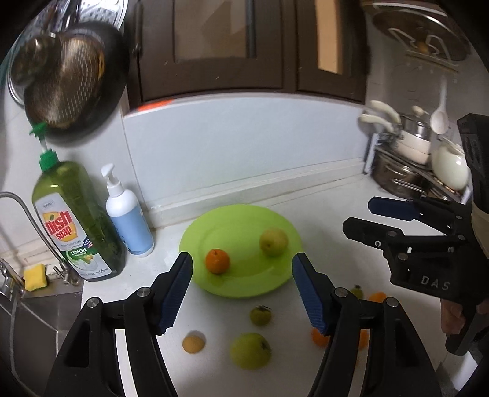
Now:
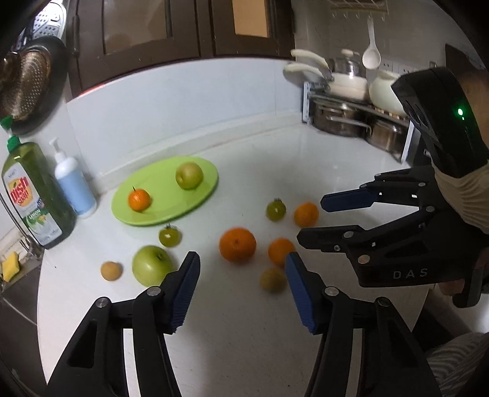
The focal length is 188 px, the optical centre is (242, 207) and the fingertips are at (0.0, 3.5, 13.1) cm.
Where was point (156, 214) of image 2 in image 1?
[241, 284]
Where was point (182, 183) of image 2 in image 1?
[268, 251]
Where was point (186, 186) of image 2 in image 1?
[271, 254]
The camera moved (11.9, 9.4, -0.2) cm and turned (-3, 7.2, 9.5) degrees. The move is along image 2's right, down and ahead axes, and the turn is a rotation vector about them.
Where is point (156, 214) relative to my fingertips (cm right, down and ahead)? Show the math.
Match in image 1: (241, 284)
Lens distortion: too large to triangulate
Depth by eye ~ 28.4 cm
Right of the camera ~ -13.9 cm
Down from the camera ~ 1.1 cm
From the fingertips = (right, down, depth) - fingertips = (-13.9, 1.1, 28.4) - (0.0, 3.5, 13.1) = (-13.9, -2.4, 15.3) cm
Would the fingertips close on that exact spot? no
